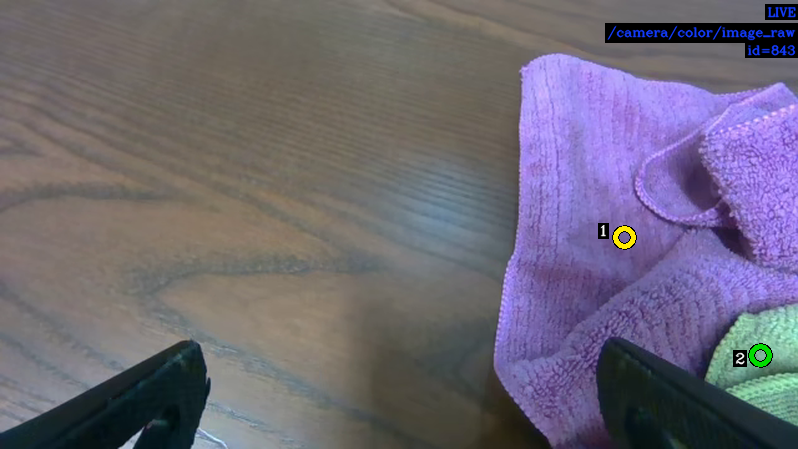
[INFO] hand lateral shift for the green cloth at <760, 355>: Right by 14.2 centimetres.
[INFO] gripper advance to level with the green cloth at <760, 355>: 4.9 centimetres.
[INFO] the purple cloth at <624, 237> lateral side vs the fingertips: Right.
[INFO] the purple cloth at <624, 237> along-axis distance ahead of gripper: 11.1 centimetres.
